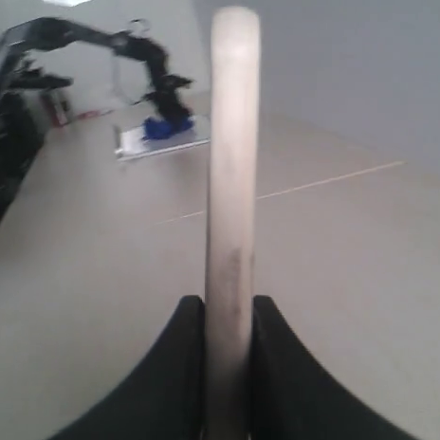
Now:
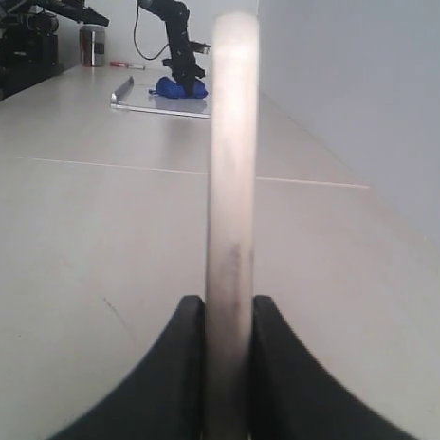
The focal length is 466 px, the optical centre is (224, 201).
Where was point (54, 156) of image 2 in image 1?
[117, 230]
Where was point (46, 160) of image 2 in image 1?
[113, 236]
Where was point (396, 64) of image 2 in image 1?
[395, 46]
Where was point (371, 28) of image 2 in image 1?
[352, 20]
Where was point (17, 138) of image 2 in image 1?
[68, 224]
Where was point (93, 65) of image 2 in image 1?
[64, 124]
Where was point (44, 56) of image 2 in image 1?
[23, 132]
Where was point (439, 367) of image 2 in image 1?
out of view
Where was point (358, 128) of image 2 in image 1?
[370, 111]
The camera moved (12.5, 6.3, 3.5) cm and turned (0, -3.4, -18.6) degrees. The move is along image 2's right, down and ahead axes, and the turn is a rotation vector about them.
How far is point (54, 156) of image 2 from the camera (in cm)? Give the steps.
Match in image 1: (117, 230)
Lens distortion: small
Without the rotation = (117, 230) rotated by (0, 3.4, 18.6) degrees = (142, 199)
Shift in x = 142 − 54 = 88 px
Pixels from centre = 142 − 224 = -82 px
Depth = (focal length × move right − pixels from centre × move ahead) / shift = (466 × 12.5 − (-82) × 3.5) / 88 = (5825 − (-287)) / 88 = 6112 / 88 = 69.5 cm
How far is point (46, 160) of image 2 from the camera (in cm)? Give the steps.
Match in image 1: (113, 236)
Lens distortion: small
Without the rotation = (113, 236) rotated by (0, 3.4, 18.6) degrees = (136, 203)
Shift in x = 136 − 46 = 90 px
Pixels from centre = 136 − 224 = -88 px
Depth = (focal length × move right − pixels from centre × move ahead) / shift = (466 × 12.5 − (-88) × 3.5) / 90 = (5825 − (-308)) / 90 = 6133 / 90 = 68.1 cm
